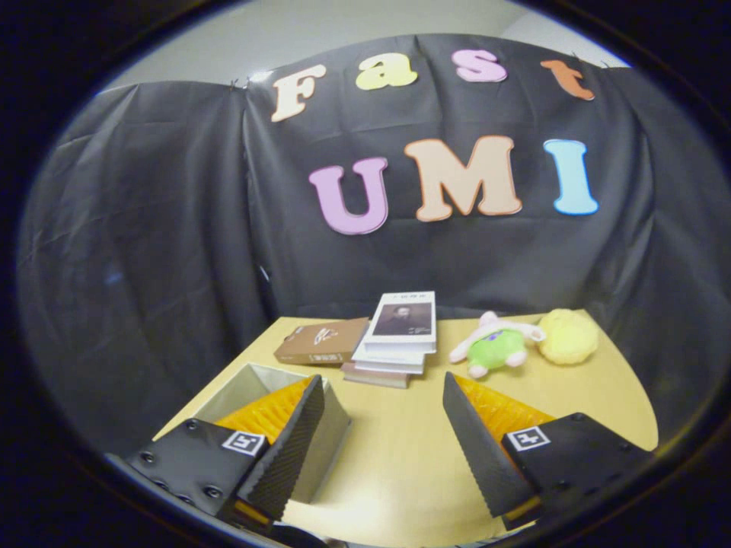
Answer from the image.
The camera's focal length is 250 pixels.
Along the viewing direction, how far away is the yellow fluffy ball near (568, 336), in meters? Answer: 0.427
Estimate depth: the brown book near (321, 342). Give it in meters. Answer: 0.670
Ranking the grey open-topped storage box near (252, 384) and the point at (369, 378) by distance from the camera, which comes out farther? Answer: point at (369, 378)
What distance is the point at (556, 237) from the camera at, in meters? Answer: 0.659
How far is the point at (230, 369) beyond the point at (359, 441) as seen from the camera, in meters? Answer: 0.309
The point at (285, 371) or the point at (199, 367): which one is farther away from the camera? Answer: point at (199, 367)
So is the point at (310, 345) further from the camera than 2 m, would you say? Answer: no
